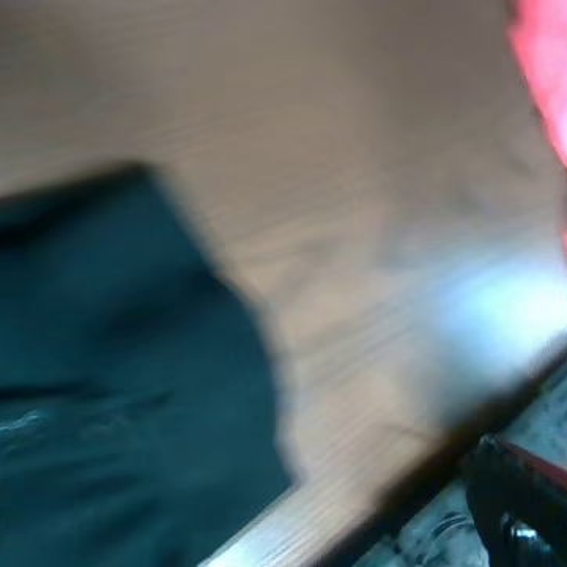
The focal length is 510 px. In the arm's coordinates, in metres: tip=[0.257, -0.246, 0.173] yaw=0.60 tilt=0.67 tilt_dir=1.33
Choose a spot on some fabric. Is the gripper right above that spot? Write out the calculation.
Fabric: at (30, 325)
Going straight down, the gripper lands at: (41, 343)
Offset right in the picture ≈ -0.005 m
Offset up in the picture ≈ 0.008 m
Picture right, in the arm's axes = (cos(yaw), sin(yaw)) = (cos(0.60), sin(0.60)) = (0.825, 0.565)
Picture up, in the arm's axes = (-sin(yaw), cos(yaw)) = (-0.565, 0.825)
Move = offset right × picture right + offset up × picture up = -0.005 × (0.825, 0.565) + 0.008 × (-0.565, 0.825) = (-0.009, 0.004) m
Goal = tip + move = (0.257, -0.246) + (-0.009, 0.004) = (0.248, -0.242) m
Length of the move = √((-0.009)² + 0.004²) = 0.010 m
Lined up (within 0.02 m)? 0.010 < 0.02, so yes
